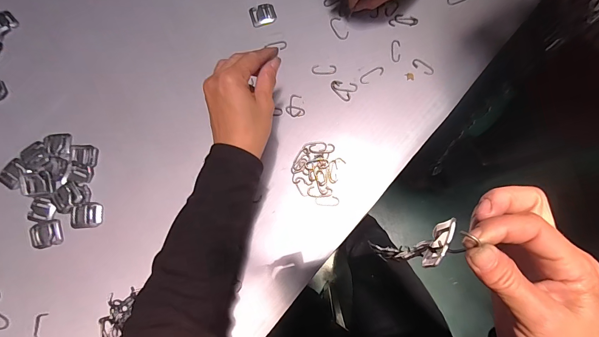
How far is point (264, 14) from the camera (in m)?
0.418
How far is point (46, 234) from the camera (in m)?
0.363
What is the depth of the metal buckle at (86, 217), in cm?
36.8
